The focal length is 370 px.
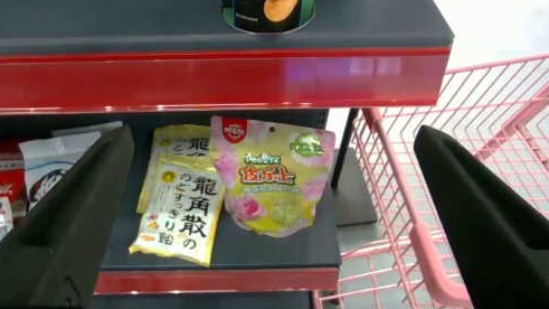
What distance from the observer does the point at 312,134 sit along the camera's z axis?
526mm

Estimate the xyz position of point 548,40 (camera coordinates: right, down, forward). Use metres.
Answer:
(1.207, -0.504, 1.700)

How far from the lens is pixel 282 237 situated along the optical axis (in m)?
0.617

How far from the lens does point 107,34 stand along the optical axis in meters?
0.251

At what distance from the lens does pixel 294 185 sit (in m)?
0.546

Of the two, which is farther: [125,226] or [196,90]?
[125,226]

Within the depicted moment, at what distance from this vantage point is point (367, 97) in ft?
0.929

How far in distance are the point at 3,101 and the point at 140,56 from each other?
0.125 meters

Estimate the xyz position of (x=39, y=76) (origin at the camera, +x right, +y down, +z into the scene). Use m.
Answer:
(-0.176, -0.058, 0.258)

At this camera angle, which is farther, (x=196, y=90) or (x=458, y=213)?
(x=196, y=90)

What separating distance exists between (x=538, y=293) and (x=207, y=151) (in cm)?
62.6

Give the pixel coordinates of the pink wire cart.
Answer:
(513, 174)

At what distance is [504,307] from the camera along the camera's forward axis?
85mm

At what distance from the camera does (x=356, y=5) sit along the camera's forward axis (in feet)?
0.894

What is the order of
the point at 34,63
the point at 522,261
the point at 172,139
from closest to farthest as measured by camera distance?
the point at 522,261, the point at 34,63, the point at 172,139

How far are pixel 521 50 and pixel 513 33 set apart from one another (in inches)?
4.25

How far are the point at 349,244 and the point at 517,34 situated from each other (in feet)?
4.383

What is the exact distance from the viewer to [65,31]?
253 mm
